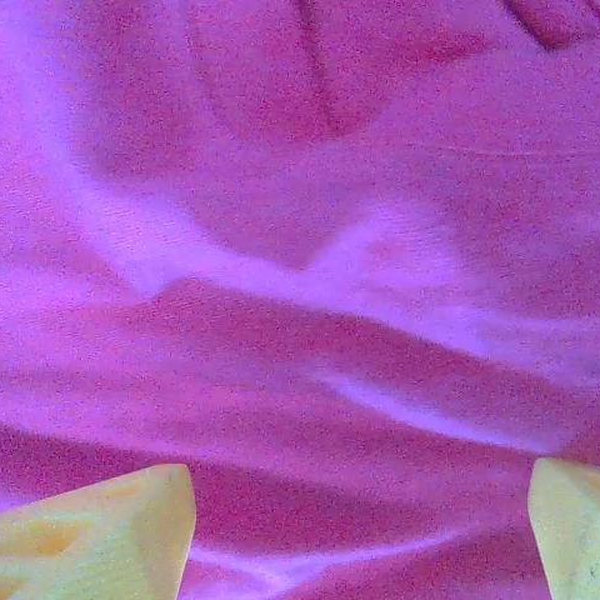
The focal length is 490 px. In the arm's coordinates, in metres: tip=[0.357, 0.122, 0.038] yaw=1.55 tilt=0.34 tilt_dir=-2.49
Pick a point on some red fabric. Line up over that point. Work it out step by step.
Red fabric: at (256, 293)
Spot straight below the gripper: (377, 444)
Error right in the image ≈ -0.025 m
Error up in the image ≈ 0.035 m
Image right, in the arm's axes = (cos(yaw), sin(yaw)) = (cos(1.55), sin(1.55)) = (0.021, 1.000)
Image up, in the arm's axes = (-sin(yaw), cos(yaw)) = (-1.000, 0.021)
Move = error right × image right + error up × image up = -0.025 × (0.021, 1.000) + 0.035 × (-1.000, 0.021) = (-0.036, -0.024) m
New position = tip + move = (0.357, 0.122) + (-0.036, -0.024) = (0.321, 0.098) m
Distance to move = √((-0.036)² + (-0.024)²) = 0.043 m
Lined up already (within 0.02 m)? 0.043 ≥ 0.02, so no
